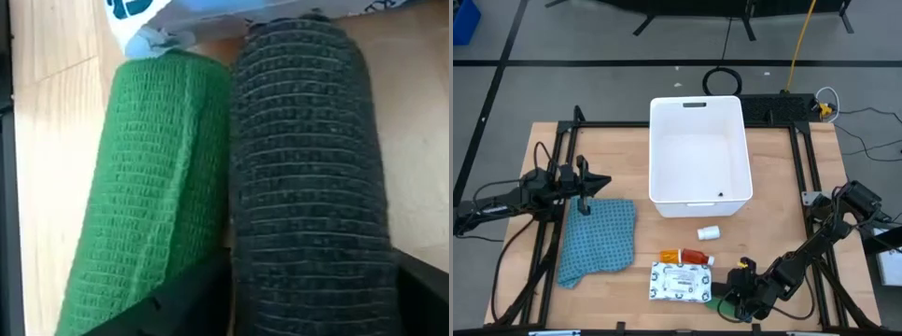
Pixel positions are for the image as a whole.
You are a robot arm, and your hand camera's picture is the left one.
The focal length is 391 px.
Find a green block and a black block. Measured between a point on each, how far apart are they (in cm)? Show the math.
Green block: at (150, 182), depth ≈ 9.4 cm
Black block: at (306, 292), depth ≈ 8.0 cm
Offset in the image plane ≈ 4.3 cm
Depth offset = 9.4 - 8.0 = 1.4 cm
Straight-line distance = sqrt(offset in the image plane^2 + depth offset^2) = sqrt(4.3^2 + 1.4^2) = 4.5 cm
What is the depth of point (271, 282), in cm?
8.2
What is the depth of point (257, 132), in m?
0.09
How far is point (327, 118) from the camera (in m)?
0.09
